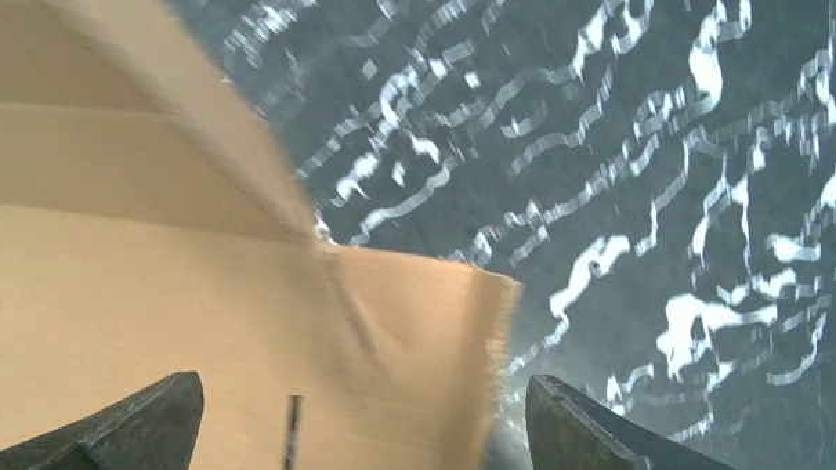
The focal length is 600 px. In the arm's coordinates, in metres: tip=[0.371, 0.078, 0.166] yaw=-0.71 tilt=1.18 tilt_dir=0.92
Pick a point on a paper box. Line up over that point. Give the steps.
Paper box: at (61, 248)
Where the gripper would land: (414, 441)
Gap right in the image ≈ -0.188 m
Gap up in the image ≈ 0.104 m
Image right, in the arm's axes = (cos(yaw), sin(yaw)) = (cos(-0.71), sin(-0.71)) = (0.758, -0.652)
Image up, in the arm's axes = (-sin(yaw), cos(yaw)) = (0.652, 0.758)
Move = gap right · image right + gap up · image up = -0.188 · (0.758, -0.652) + 0.104 · (0.652, 0.758) = (-0.075, 0.201) m
New position = tip + move = (0.371, 0.078) + (-0.075, 0.201) = (0.296, 0.279) m
Distance to move = √((-0.075)² + 0.201²) = 0.215 m
Already lined up (within 0.02 m)? 0.215 ≥ 0.02, so no
